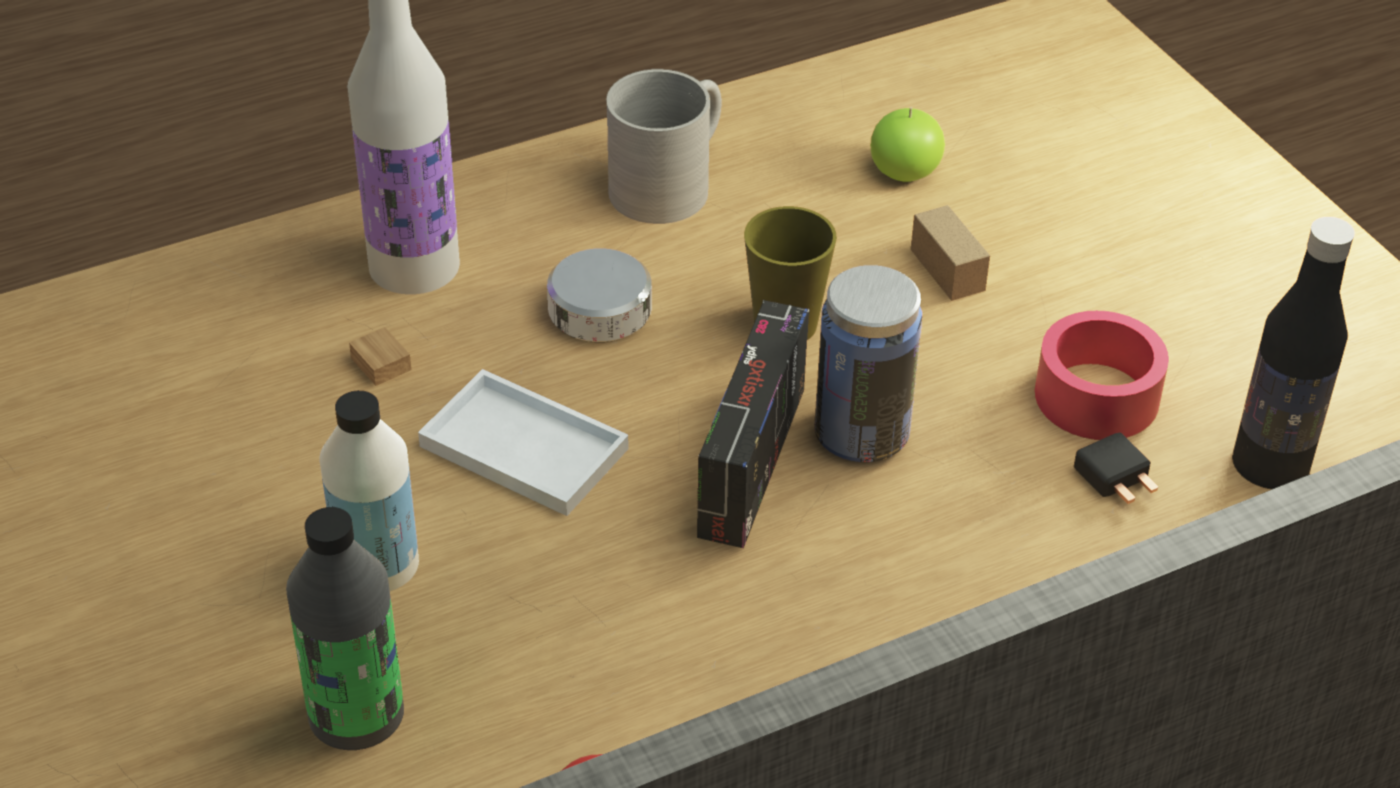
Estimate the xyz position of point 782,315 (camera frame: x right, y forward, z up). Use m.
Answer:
(0.063, 1.724, 0.060)

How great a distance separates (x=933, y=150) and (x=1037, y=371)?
0.265m

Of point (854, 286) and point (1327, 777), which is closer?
point (1327, 777)

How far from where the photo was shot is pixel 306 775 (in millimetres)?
1513

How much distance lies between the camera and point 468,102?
3.465 m

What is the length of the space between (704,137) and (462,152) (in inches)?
59.75

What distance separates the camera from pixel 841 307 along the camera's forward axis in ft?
5.398

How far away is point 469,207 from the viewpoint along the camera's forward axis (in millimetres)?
1953

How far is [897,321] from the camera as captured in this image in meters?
1.636

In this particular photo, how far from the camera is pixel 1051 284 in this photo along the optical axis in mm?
1888

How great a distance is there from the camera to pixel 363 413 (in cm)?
153.6

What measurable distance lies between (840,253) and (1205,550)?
97.2cm

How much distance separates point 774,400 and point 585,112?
1.854 metres

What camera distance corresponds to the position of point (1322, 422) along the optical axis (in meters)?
1.683

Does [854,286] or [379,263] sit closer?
[854,286]

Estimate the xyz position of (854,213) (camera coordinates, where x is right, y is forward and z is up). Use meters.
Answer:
(0.134, 1.953, 0.156)

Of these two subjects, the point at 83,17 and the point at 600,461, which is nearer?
the point at 600,461
